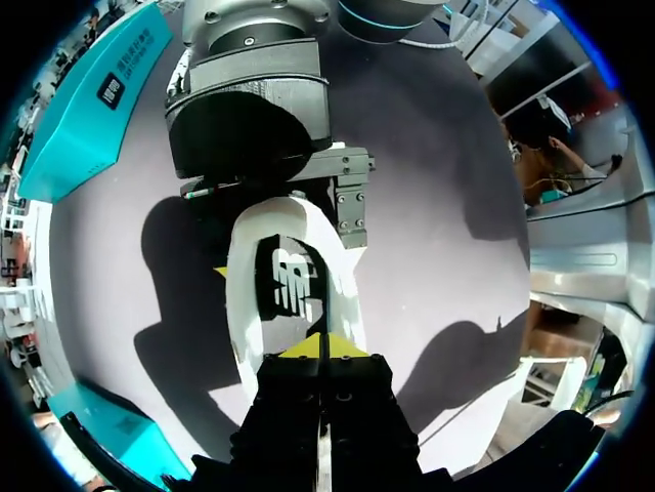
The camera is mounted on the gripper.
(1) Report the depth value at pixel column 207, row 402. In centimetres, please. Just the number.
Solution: 19.4
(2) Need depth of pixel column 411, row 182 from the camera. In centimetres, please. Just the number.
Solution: 22.3
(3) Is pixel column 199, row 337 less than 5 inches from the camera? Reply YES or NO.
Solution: NO
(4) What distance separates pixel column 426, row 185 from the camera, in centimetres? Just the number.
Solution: 22.5
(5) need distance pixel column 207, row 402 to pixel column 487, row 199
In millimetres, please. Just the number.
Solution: 459
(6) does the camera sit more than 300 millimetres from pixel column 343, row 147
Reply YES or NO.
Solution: NO
